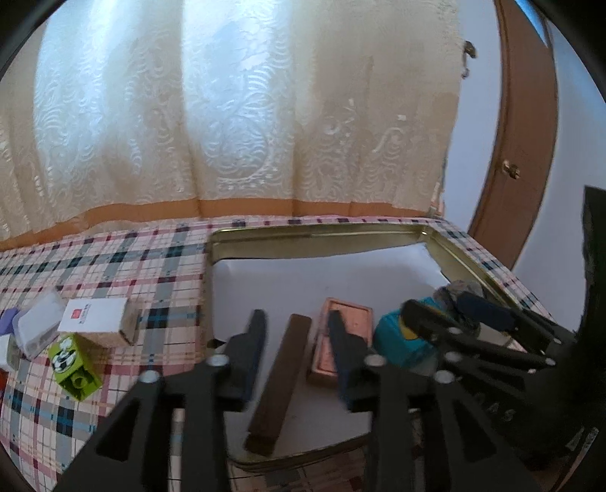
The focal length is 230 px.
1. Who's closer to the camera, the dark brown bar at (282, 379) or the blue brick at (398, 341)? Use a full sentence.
Looking at the dark brown bar at (282, 379) and the blue brick at (398, 341), what sits nearer the lens is the dark brown bar.
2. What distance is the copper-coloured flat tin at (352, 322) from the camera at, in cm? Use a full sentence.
The copper-coloured flat tin at (352, 322) sits 17.4 cm from the camera.
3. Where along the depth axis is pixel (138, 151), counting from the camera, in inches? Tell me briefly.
The range from the camera to pixel (138, 151) is 9.4 in.
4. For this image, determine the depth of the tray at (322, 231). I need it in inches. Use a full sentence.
Relative to the camera, the tray at (322, 231) sits at a depth of 10.0 in.
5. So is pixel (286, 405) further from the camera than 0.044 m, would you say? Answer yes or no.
Yes.
